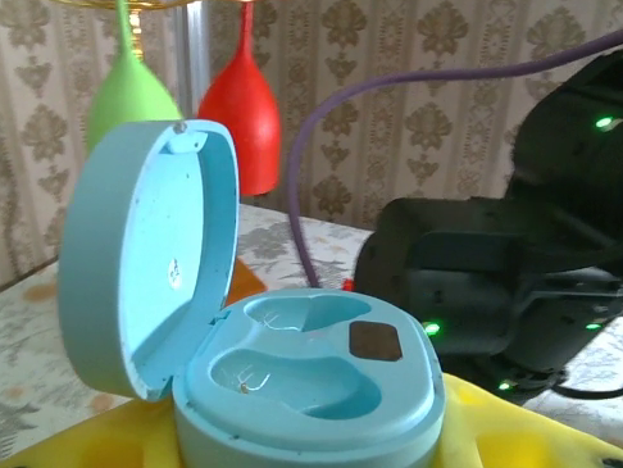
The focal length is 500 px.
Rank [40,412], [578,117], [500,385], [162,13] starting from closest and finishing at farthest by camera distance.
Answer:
[578,117]
[500,385]
[40,412]
[162,13]

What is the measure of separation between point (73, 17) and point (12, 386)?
0.441m

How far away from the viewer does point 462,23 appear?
2.157 ft

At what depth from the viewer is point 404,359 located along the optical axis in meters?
0.076

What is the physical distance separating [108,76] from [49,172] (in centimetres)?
32.3

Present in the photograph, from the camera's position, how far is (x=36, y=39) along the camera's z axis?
1.869 feet

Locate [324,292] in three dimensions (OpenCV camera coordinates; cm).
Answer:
(0.3, 1.2, 10.0)

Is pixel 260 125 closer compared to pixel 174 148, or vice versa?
pixel 174 148

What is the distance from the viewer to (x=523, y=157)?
245 mm

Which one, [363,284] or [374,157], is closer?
[363,284]

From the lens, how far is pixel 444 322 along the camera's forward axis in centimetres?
21.1

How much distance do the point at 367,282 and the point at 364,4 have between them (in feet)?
1.874

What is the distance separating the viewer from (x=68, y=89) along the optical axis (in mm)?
627

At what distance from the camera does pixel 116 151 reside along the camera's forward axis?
6.1cm

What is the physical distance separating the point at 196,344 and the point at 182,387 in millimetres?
16

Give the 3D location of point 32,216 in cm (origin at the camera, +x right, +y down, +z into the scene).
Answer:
(-35.0, -2.3, 61.7)

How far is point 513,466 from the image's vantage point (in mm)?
70

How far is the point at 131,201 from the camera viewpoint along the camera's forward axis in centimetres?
5.6

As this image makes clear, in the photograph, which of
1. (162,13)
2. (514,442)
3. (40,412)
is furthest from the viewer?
(162,13)

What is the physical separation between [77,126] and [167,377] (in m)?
0.669

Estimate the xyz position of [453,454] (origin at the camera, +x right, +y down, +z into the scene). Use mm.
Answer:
(18, 28, 64)

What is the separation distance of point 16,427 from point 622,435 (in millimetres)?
512

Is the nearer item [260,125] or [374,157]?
[260,125]
